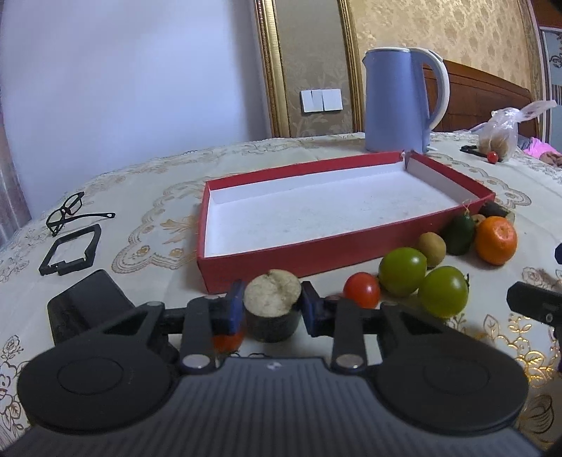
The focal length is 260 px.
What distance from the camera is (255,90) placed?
962mm

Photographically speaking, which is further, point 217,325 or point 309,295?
point 309,295

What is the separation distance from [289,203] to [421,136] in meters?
0.353

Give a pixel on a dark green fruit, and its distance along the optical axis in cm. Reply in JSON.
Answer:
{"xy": [458, 234], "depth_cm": 18.9}

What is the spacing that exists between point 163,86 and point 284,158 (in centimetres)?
68.8

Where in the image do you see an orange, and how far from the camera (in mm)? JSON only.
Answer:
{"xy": [496, 239], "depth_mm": 159}

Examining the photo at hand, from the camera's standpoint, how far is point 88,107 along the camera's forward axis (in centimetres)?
79.7

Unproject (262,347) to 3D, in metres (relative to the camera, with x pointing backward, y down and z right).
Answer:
(-0.147, 0.076, -0.006)

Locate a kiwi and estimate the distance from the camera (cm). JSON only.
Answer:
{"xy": [432, 248], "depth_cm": 18.0}

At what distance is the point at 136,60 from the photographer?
30.85 inches

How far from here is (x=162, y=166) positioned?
2.007 feet

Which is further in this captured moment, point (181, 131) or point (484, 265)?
point (181, 131)

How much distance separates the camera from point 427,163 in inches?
13.31

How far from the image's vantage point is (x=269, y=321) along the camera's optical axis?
0.131 meters

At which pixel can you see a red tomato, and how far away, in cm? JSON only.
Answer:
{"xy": [362, 290], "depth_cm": 15.3}

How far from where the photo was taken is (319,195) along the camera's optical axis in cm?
33.2

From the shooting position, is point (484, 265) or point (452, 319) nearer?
point (452, 319)

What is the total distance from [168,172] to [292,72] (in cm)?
63.9

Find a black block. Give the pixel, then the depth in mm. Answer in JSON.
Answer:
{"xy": [88, 299], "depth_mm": 183}

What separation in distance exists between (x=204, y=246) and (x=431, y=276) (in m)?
0.173

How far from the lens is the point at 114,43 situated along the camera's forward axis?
0.721 metres

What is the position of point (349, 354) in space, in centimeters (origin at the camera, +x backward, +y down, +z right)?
(-6.3, 3.6, 2.1)
